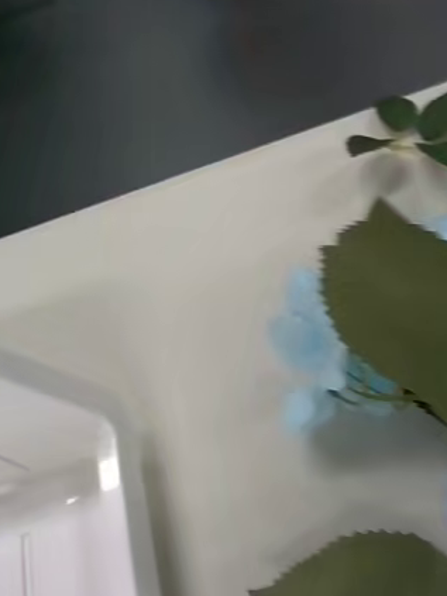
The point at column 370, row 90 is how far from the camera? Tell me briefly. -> I'd say 141.6 cm.
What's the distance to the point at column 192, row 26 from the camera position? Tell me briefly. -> Estimated at 170.2 cm.
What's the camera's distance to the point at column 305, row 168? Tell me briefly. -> Roughly 37.8 cm.
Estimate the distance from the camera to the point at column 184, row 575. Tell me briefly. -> Somewhere near 27.8 cm.
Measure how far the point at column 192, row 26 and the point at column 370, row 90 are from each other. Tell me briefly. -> It comes to 63.0 cm.
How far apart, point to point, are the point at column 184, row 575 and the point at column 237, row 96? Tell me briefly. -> I get 142.4 cm.
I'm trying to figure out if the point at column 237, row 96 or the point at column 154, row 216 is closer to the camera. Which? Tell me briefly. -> The point at column 154, row 216 is the nearer one.
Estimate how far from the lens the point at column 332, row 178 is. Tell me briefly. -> 36.9 cm or so.
